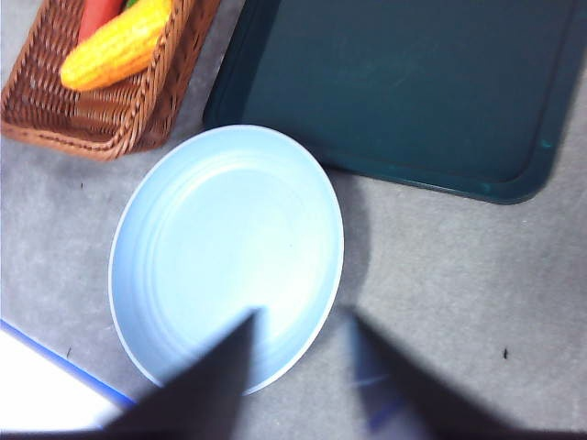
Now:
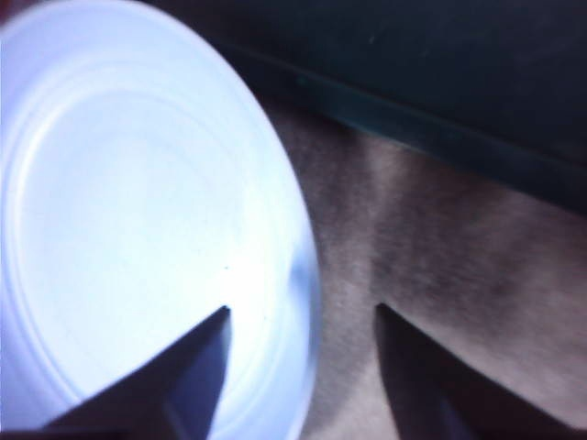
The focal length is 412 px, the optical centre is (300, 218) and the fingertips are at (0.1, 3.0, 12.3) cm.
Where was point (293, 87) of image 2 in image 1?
[326, 157]
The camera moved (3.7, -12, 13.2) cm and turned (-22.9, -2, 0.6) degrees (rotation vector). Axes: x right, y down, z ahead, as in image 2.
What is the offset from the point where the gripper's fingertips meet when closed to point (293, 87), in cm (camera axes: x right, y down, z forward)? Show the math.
Match in image 1: (326, 157)
Lens distortion: small
Corrected for the turn = (326, 157) rotated by (22.9, 2, -0.6) degrees = (344, -34)
Shift in y = -34 - 87 = -121 px
Pixels from centre = -34 - 218 = -252 px
Depth = (focal length · move down - pixels from centre · move ahead) / shift = (412 · (-12) - (-252) · 13.2) / (-121) = (-4944 - (-3326.4)) / (-121) = -1617.6 / (-121) = 13.4 cm
Right of the camera = (x - centre x) · depth / focal length = (293 - 300) · 13.4 / 412 = -0.2 cm
Down from the camera = (y - centre y) · depth / focal length = (87 - 218) · 13.4 / 412 = -4.3 cm
Offset = (right, down, depth) - fingertips = (-0.2, -4.3, 13.4) - (0.1, 3.0, 12.3) = (-0.3, -7.3, 1.1) cm
Is that point where the fingertips would close? no
